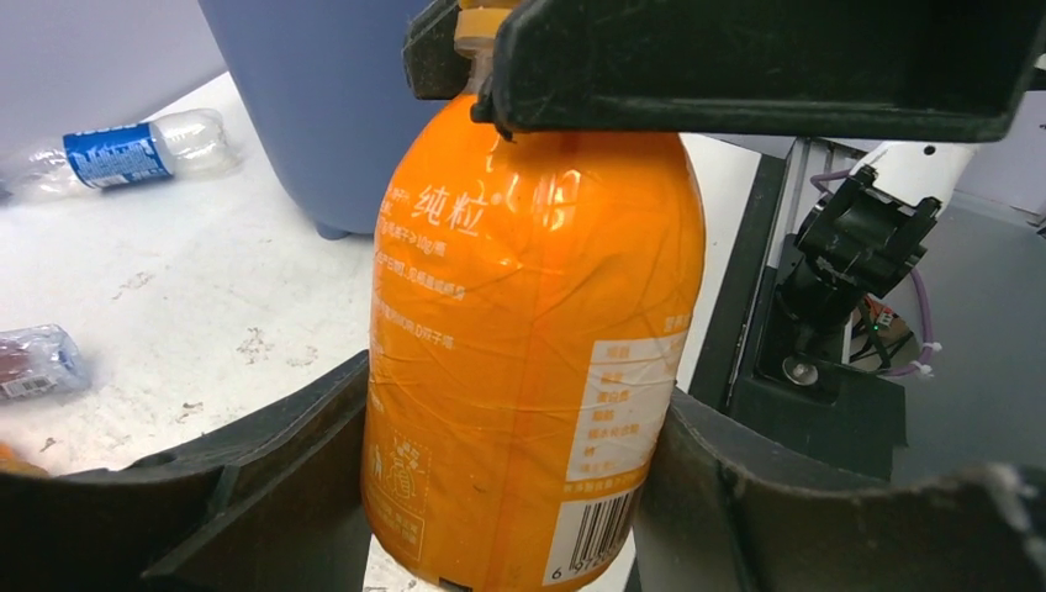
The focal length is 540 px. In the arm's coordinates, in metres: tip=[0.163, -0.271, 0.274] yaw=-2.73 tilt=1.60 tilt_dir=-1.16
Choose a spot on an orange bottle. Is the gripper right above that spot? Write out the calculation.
Orange bottle: at (539, 234)
Going straight down, the gripper lands at: (485, 591)
Offset right in the picture: about 0.004 m
Offset up in the picture: about -0.028 m (measured in the arm's xy plane; from this camera angle, the point appears above the landing spot)
Picture right, in the arm's axes = (cos(yaw), sin(yaw)) = (cos(-2.73), sin(-2.73)) = (-0.916, -0.400)
Picture up, in the arm's axes = (-sin(yaw), cos(yaw)) = (0.400, -0.916)
Move = offset right * picture right + offset up * picture up = 0.004 * (-0.916, -0.400) + (-0.028) * (0.400, -0.916) = (-0.015, 0.024) m
Goal = tip + move = (0.163, -0.271) + (-0.015, 0.024) = (0.148, -0.247) m
Distance to move = sqrt((-0.015)^2 + 0.024^2) = 0.028 m
Lined up (within 0.02 m)? 0.028 >= 0.02, so no
